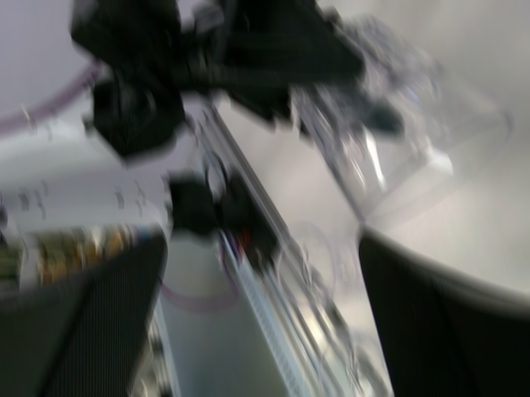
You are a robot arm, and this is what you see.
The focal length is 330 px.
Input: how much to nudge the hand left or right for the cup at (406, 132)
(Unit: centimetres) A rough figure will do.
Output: Right: 6 cm.
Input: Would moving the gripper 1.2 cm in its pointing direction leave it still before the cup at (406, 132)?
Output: Yes.
